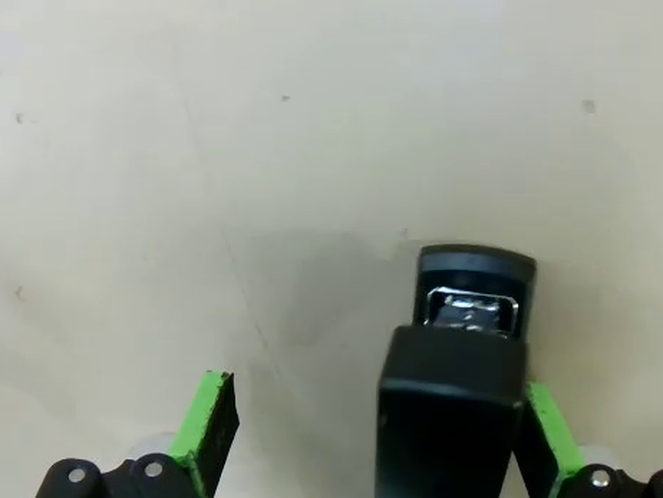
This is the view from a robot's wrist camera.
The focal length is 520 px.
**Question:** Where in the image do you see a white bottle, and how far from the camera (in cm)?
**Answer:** I can't spot any white bottle.

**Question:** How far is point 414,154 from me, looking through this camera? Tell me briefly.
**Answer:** Its depth is about 14.3cm.

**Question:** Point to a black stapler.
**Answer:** 454,418

